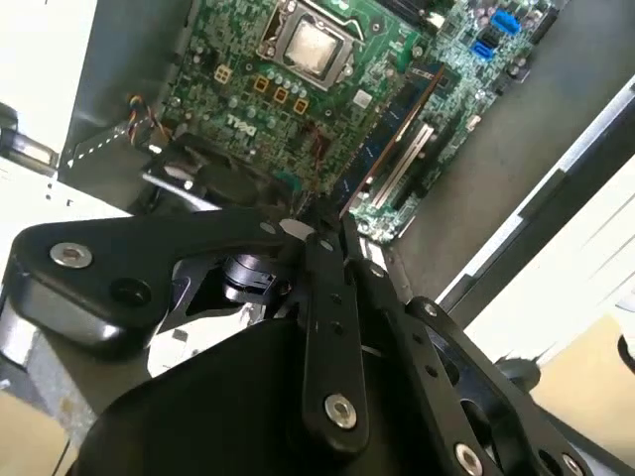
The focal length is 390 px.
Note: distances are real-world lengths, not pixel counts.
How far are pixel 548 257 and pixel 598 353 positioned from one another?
1636 mm

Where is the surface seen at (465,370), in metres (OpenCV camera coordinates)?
(0.038, 0.034, 0.098)

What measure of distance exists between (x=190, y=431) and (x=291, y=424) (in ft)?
0.051

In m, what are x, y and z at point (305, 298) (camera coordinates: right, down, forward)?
(-0.003, 0.015, 0.094)

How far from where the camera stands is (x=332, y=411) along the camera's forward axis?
0.062m

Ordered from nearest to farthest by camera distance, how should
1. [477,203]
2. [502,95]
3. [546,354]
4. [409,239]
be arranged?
[477,203] → [502,95] → [409,239] → [546,354]

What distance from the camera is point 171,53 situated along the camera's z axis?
0.315m

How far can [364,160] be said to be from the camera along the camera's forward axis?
0.512ft

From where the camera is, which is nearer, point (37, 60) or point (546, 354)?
point (37, 60)

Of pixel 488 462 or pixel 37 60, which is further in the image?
pixel 37 60

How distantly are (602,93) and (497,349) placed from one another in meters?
0.356

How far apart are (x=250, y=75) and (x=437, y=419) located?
1.034ft

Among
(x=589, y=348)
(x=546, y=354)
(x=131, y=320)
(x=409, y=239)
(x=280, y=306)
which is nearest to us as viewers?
(x=131, y=320)

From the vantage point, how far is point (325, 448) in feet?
0.187

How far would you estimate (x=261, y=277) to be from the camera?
0.108 meters

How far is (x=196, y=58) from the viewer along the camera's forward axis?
1.012ft

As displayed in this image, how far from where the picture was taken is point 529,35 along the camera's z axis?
1.018ft

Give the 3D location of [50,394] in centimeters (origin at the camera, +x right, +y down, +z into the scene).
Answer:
(-4.4, 2.6, 6.4)

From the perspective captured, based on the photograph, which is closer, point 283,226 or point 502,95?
point 283,226

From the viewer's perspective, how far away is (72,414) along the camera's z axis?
0.060m

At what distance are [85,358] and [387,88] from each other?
1.048 feet

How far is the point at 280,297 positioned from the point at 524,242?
17.3 cm

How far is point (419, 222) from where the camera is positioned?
37.4 centimetres
